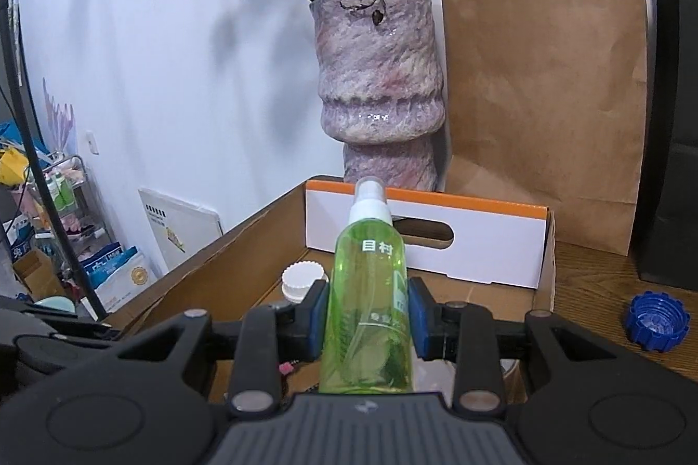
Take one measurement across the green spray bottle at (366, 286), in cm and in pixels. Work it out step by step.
Physical span ≈ 2.6 cm
Edges: (330, 286), (407, 286)
Apparent span = 407 - 330 = 77 px
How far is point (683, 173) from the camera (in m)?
0.230
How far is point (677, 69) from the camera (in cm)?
20.8
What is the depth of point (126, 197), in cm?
112.7
